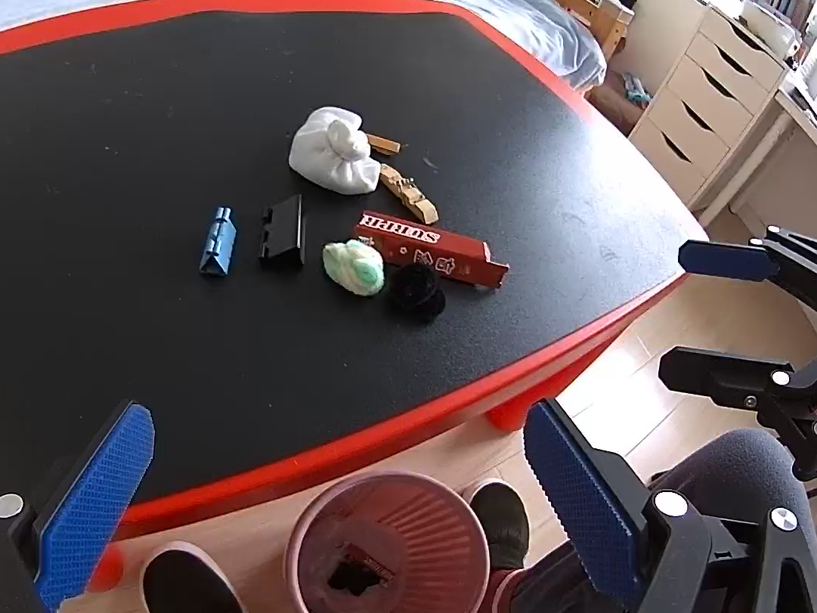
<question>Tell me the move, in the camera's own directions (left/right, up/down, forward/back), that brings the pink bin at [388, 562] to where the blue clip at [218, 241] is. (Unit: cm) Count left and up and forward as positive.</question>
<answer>13, 41, -32</answer>
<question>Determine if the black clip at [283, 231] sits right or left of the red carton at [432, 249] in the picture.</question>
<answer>left</answer>
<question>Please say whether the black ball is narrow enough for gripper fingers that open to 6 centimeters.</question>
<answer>yep</answer>
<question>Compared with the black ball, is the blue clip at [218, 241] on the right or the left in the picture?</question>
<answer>left</answer>
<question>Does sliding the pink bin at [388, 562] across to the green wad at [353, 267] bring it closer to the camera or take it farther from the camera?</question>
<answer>closer</answer>
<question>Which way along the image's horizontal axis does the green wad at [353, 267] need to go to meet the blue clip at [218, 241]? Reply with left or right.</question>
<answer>left</answer>
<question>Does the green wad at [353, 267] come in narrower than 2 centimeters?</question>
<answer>nope</answer>
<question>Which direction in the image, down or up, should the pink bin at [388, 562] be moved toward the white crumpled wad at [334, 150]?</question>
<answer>up</answer>
